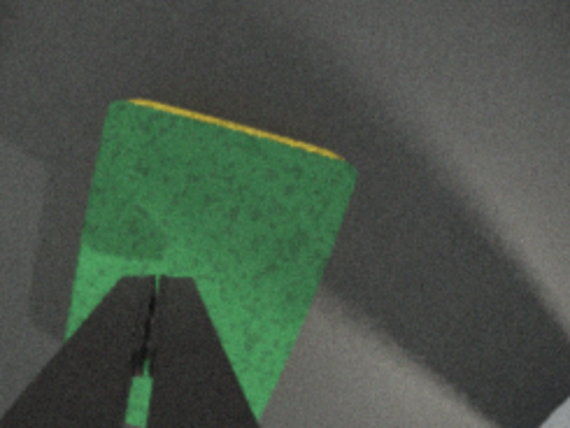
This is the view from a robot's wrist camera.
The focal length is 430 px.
What's the length of the vector from the surface at <324, 426> to the sponge near <212, 229>? [metres]
Somewhere around 0.120 m.
camera to the surface at <184, 1> distance pls
[metres]
0.129 m.
distance from the surface at <431, 212> to the surface at <8, 150>? [metres]
It comes to 0.163 m.
Say the depth of the sponge near <212, 229>. [metres]
Close to 0.120 m.
Tell me whether the surface at <324, 426> is closer to the camera than the surface at <8, 150>. Yes or no?
No
